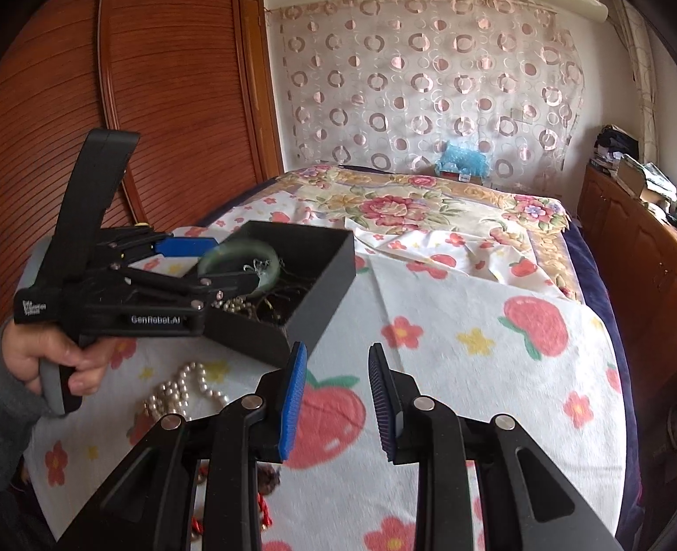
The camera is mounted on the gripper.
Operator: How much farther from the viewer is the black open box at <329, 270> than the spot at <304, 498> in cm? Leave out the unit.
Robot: 8.9
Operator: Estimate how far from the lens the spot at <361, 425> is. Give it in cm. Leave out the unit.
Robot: 16.2
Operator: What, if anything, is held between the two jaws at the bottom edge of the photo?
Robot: Nothing
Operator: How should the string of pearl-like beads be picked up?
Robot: Gently, without tugging the string
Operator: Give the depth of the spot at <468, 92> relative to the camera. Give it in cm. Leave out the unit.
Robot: 138.4
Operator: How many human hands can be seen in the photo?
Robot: There is one hand visible.
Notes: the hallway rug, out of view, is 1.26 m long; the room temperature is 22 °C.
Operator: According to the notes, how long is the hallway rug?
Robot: The hallway rug is 1.26 m long.
